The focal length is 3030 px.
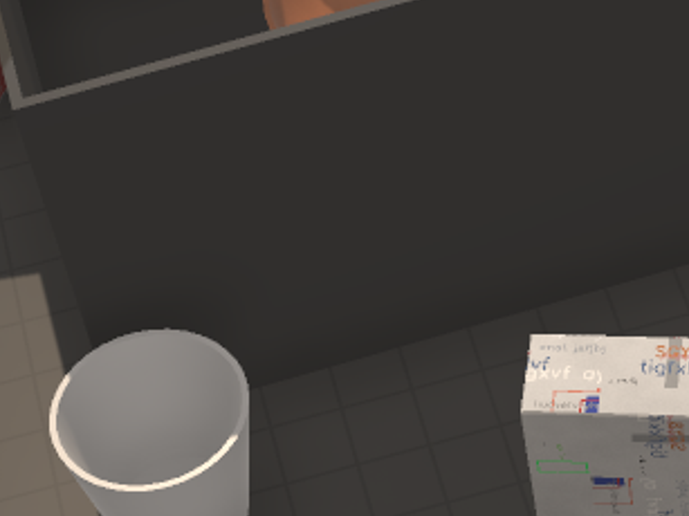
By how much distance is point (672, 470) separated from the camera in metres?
1.184

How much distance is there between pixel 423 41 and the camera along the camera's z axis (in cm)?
128.4

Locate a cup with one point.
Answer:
[160, 434]

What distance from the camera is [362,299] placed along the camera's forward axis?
1.398m

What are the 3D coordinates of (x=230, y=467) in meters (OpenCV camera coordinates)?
(-0.050, 0.091, 1.320)

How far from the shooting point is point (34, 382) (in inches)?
57.00

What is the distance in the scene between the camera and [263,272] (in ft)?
4.487

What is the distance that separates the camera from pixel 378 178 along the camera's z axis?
1.340m

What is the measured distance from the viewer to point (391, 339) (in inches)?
56.09

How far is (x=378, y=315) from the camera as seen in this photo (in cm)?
140.9

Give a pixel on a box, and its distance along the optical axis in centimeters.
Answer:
(658, 499), 120.1 centimeters
